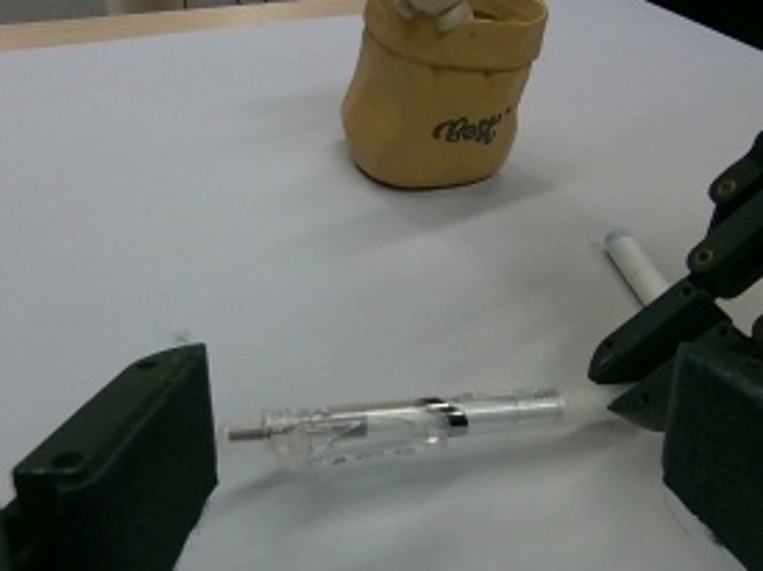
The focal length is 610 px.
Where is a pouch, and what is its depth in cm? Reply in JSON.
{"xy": [444, 87], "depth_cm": 24.9}
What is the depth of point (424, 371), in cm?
20.6
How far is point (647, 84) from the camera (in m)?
0.433
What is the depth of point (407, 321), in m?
0.223
